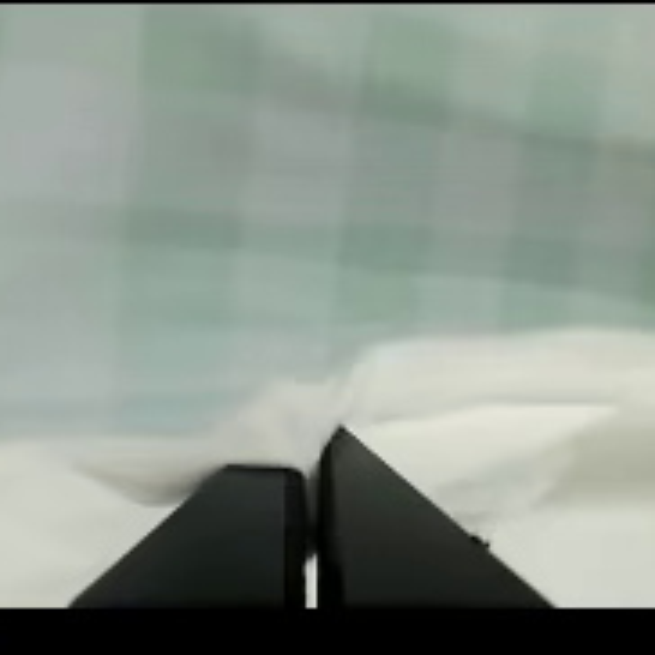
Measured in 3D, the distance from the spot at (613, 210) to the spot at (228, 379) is 18.4 centimeters.
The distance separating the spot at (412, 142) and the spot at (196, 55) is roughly 8.4 centimeters.
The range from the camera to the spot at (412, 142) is 31.0 centimeters.
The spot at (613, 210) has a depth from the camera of 36.8 centimeters.
